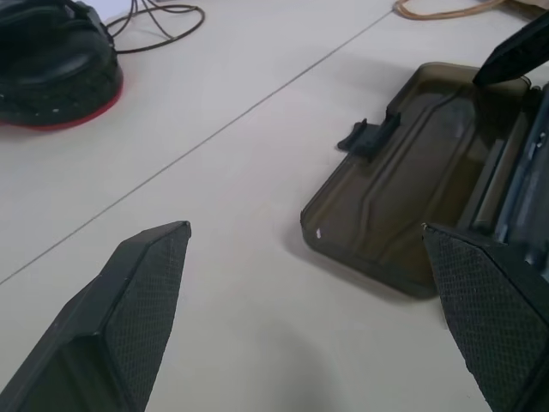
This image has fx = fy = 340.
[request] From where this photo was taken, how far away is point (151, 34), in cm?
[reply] 44 cm.
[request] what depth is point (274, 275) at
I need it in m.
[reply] 0.18 m.
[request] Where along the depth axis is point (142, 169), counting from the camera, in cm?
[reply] 26 cm.
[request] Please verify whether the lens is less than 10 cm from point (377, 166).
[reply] No.
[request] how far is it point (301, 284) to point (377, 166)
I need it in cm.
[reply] 10 cm.
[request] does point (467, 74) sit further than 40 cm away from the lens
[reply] No.
